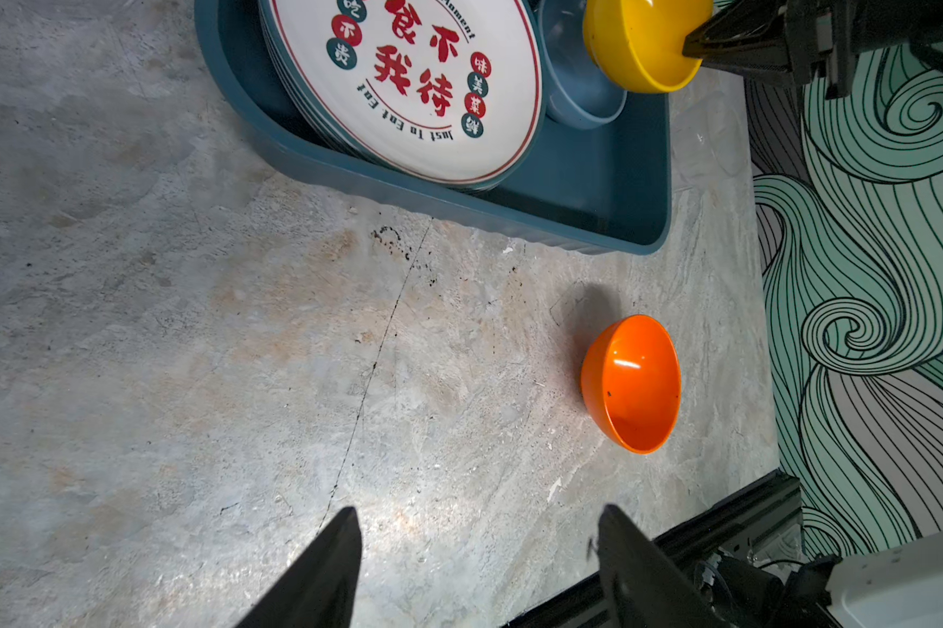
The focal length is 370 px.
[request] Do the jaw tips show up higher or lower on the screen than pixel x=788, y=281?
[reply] lower
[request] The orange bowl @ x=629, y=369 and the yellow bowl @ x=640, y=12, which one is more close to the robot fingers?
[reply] the orange bowl
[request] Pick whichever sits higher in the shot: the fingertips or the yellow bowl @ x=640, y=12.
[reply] the yellow bowl @ x=640, y=12
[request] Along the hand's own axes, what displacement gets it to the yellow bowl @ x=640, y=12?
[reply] right 135 millimeters, up 158 millimeters, forward 302 millimeters
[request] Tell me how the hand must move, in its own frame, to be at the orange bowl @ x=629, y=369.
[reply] right 155 millimeters, down 124 millimeters, forward 241 millimeters
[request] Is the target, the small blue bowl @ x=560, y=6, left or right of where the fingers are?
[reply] right
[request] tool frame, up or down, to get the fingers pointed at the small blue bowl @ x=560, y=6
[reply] up
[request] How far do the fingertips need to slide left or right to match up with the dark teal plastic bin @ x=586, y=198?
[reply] right 116 millimeters
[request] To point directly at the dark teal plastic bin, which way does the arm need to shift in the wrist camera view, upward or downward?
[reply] up
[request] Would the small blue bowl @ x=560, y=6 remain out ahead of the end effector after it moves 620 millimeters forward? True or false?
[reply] false
